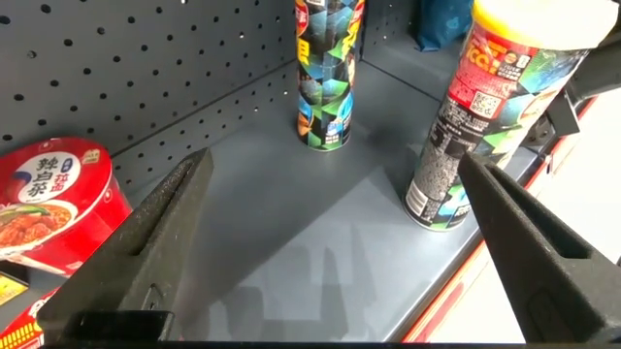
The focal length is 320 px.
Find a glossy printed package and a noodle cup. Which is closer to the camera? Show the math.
Glossy printed package: pixel (328, 18), depth ~ 26.5 cm
Noodle cup: pixel (65, 207), depth ~ 21.4 cm
Comparison: 21.4 < 26.5
Closer: noodle cup
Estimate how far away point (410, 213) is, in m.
0.328
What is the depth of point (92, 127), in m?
0.284
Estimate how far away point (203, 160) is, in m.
0.113
